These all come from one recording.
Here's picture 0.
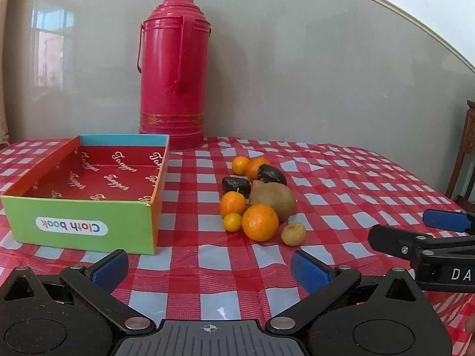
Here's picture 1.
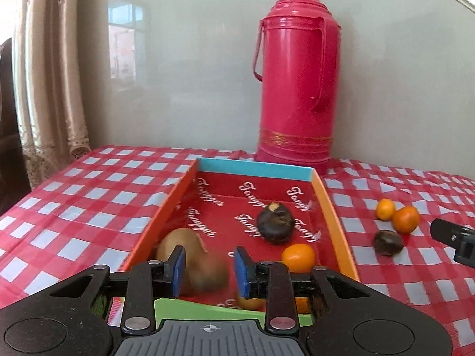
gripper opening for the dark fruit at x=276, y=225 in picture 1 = 1.8 in
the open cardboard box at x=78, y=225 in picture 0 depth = 7.9 in
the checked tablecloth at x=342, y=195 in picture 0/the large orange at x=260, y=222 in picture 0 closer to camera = The large orange
